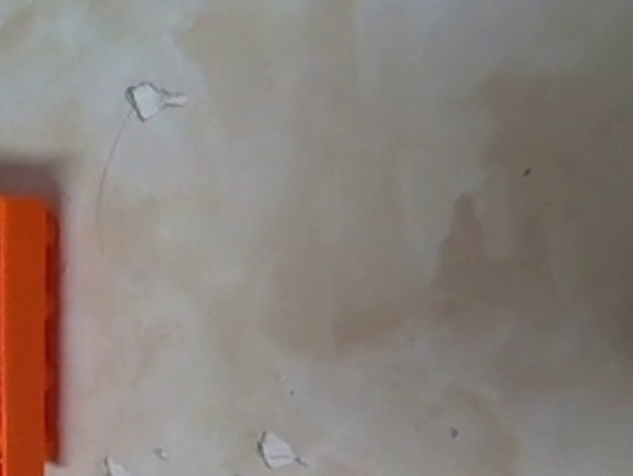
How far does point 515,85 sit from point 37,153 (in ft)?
0.38

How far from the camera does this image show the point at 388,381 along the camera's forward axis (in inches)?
5.84

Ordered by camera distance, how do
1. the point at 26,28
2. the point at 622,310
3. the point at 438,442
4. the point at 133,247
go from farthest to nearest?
the point at 26,28 > the point at 133,247 > the point at 438,442 > the point at 622,310

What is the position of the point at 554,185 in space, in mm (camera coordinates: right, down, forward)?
(35, -8, 129)

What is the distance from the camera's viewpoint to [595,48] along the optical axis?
4.92 inches

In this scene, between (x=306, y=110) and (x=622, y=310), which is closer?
(x=622, y=310)

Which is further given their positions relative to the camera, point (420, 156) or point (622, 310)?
point (420, 156)

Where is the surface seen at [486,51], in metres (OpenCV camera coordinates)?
(0.026, -0.028, 0.136)

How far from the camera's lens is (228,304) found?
172mm

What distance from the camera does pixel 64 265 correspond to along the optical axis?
0.20 metres

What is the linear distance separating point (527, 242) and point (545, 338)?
0.047 feet

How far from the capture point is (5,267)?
19.3 cm

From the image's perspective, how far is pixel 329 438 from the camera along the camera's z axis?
0.514 feet

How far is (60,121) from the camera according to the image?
0.664 ft

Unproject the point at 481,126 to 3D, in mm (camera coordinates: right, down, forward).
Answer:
(25, -17, 137)

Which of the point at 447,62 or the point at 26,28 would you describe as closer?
the point at 447,62

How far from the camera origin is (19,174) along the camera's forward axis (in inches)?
8.38

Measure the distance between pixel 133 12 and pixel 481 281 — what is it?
3.64 inches

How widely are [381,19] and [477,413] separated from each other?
6.5 centimetres

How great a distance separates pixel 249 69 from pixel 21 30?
68 millimetres

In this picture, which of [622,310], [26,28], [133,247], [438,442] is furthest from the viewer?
[26,28]

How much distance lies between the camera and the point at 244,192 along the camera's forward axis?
0.17 meters

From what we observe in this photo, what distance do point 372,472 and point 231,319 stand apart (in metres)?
0.04
